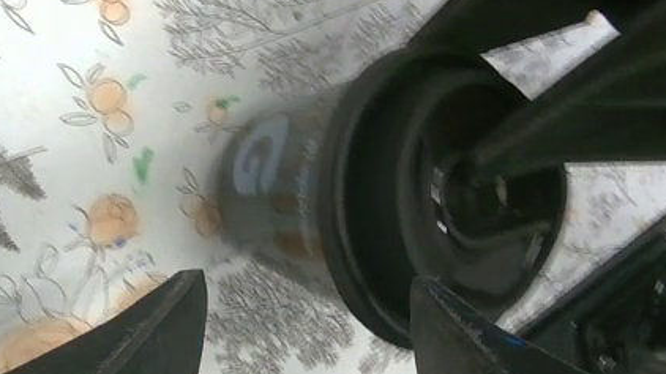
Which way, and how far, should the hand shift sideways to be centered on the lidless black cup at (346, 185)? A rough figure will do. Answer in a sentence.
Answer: The side-to-side move that centers the gripper on the lidless black cup at (346, 185) is 1 centimetre to the right.
